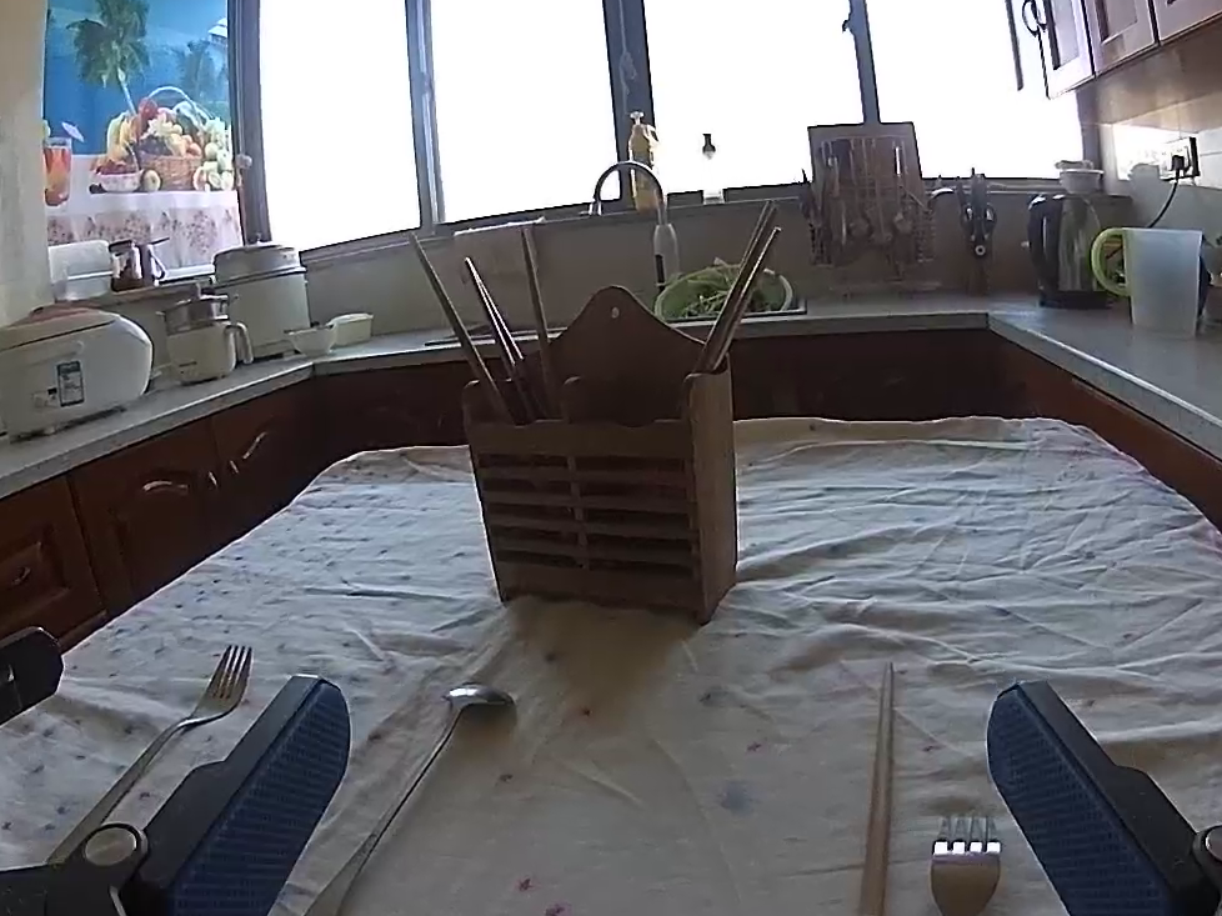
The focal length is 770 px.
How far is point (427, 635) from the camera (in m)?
0.43
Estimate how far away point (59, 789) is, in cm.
27.1
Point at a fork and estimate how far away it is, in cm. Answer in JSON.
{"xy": [234, 670], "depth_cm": 38.4}
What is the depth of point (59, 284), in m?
1.39
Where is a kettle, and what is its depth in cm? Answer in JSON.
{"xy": [1067, 224], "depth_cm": 130.7}
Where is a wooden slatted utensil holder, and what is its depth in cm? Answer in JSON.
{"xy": [609, 500], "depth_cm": 43.3}
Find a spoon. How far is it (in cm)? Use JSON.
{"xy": [470, 697], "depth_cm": 35.4}
